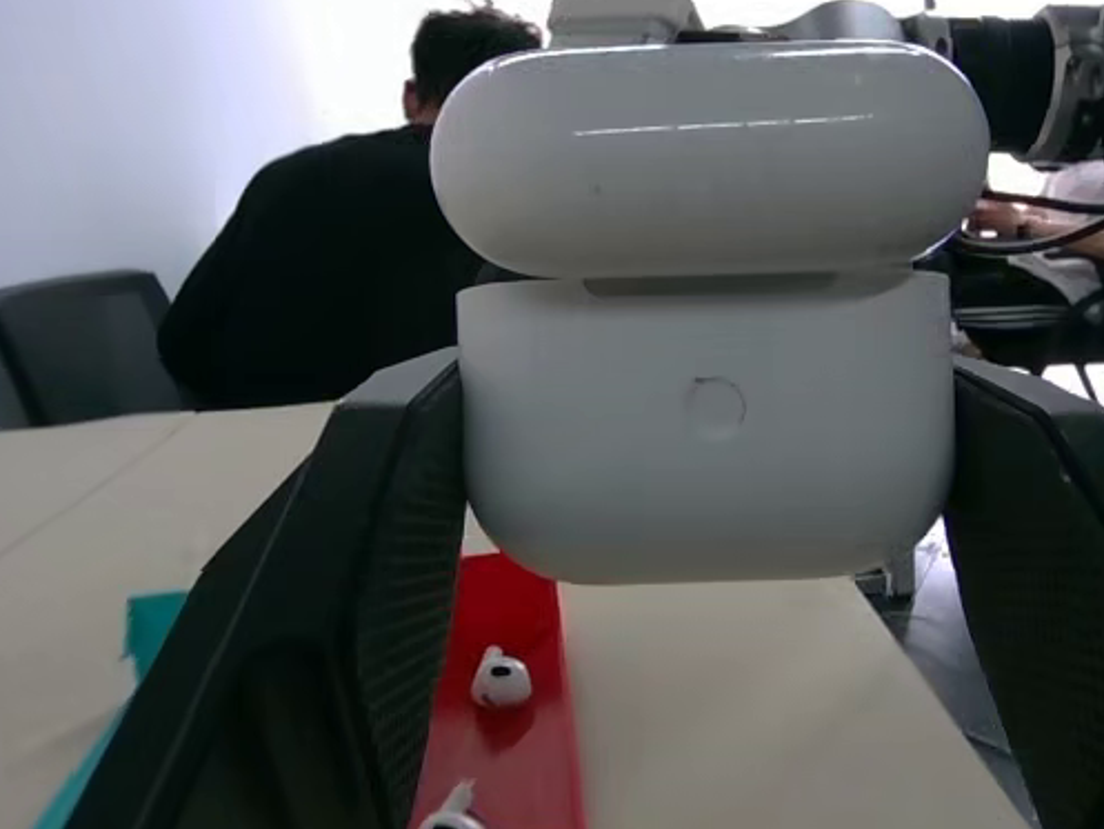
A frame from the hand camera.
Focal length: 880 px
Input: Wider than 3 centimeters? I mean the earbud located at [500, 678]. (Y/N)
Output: N.
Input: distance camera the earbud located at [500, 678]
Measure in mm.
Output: 271 millimeters.
